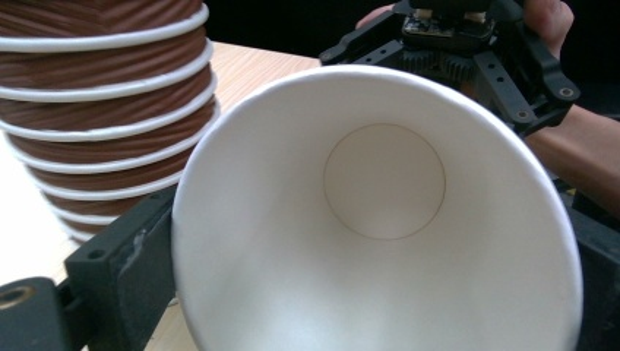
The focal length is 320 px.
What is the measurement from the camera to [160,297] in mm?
70

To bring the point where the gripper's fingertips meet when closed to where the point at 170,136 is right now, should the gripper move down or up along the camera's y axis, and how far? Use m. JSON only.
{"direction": "up", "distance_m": 0.022}

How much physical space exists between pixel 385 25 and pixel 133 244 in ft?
0.622

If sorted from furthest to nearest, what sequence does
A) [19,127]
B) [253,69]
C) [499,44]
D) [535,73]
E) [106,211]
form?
[253,69]
[499,44]
[535,73]
[106,211]
[19,127]

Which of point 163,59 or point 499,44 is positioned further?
point 499,44

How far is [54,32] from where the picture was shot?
3.57 inches

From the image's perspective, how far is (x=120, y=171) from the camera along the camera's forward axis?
123 millimetres

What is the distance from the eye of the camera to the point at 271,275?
9.3 cm

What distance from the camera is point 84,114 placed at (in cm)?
10.7

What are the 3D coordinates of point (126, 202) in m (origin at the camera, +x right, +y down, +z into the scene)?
(-0.077, 0.012, 0.132)

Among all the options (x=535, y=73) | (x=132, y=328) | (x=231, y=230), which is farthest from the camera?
(x=535, y=73)

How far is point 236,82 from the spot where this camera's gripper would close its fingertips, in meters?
0.363

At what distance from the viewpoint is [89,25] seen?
9.3 cm

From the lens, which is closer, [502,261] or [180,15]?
[502,261]

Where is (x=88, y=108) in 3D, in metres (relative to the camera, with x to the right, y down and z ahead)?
(-0.075, -0.022, 0.106)

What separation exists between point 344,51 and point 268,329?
0.166 meters

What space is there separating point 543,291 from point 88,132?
0.136 meters

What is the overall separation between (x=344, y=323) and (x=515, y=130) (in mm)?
115

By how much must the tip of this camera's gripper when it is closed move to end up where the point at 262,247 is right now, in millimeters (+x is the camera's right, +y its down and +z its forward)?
(-24, 15, -20)

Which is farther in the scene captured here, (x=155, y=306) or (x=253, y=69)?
(x=253, y=69)

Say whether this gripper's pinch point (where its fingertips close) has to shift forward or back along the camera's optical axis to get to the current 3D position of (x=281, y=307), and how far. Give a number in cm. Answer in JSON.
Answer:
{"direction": "back", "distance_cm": 2.2}

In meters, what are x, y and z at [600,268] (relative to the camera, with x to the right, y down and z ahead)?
(0.052, 0.017, 0.056)

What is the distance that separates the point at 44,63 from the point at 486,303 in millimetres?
140

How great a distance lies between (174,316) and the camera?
0.176m

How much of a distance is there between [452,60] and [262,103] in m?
0.150

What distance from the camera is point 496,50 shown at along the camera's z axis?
17.4 centimetres

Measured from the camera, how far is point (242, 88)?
41.9cm
